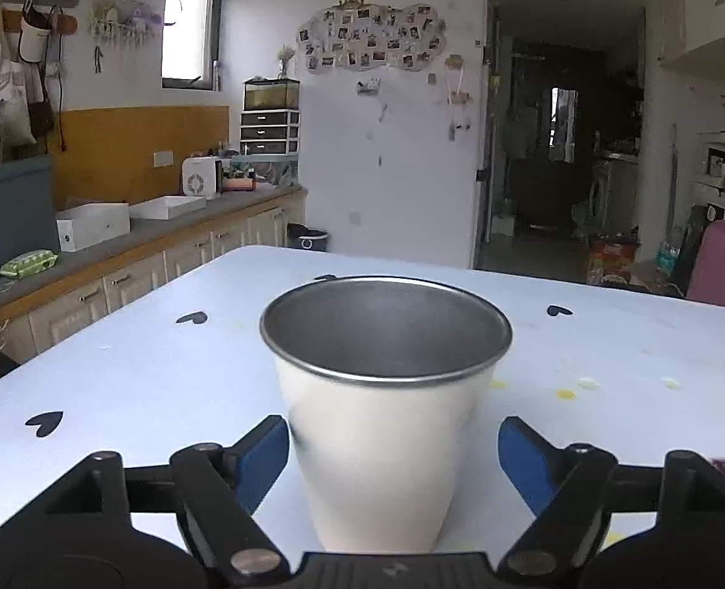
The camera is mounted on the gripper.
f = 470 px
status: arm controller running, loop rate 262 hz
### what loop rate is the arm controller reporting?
262 hz

### distance from camera to pixel (592, 8)?
2.54 metres

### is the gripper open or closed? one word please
open

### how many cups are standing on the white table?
there's one cup on the table.

### Which is farther out, the cup at (386, 410) or pixel (473, 199)?
pixel (473, 199)

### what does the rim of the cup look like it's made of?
shiny metal, maybe steel

